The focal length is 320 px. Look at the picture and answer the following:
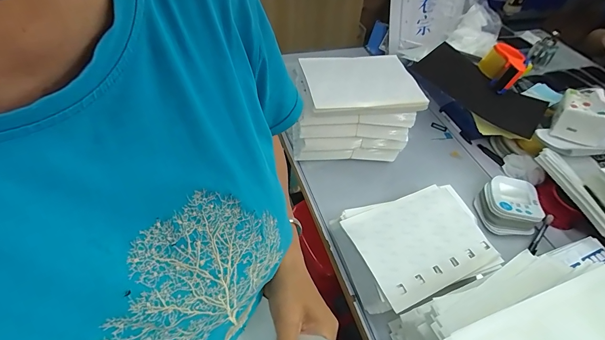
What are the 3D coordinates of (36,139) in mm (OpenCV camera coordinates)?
(-133, -15, 164)

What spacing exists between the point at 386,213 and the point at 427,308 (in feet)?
0.605

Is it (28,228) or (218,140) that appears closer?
(28,228)

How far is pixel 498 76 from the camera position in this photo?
29.16 inches

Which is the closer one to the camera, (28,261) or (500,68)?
(28,261)

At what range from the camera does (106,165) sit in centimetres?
18.9

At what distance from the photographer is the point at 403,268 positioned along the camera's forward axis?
50.8 centimetres

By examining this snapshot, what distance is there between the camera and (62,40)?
16.4cm

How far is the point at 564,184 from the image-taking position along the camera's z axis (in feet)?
1.988

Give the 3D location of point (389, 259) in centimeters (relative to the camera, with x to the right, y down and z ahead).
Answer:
(13.9, 14.2, 51.4)

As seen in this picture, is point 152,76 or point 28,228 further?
point 152,76

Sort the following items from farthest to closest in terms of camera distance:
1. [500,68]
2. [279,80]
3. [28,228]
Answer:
1. [500,68]
2. [279,80]
3. [28,228]

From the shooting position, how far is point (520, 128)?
2.258 ft

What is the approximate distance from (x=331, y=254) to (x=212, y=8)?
464 millimetres

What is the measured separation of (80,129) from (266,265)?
0.544 ft

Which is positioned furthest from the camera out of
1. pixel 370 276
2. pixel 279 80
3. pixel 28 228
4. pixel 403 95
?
pixel 403 95

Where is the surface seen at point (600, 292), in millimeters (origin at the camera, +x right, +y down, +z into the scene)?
(346, 142, 370)

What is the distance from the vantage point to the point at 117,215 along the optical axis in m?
0.195

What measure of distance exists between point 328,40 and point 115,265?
4.856ft

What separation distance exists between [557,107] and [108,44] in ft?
2.756

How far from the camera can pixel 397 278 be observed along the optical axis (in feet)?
1.645

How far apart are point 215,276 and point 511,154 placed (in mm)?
712

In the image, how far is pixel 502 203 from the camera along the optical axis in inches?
24.14
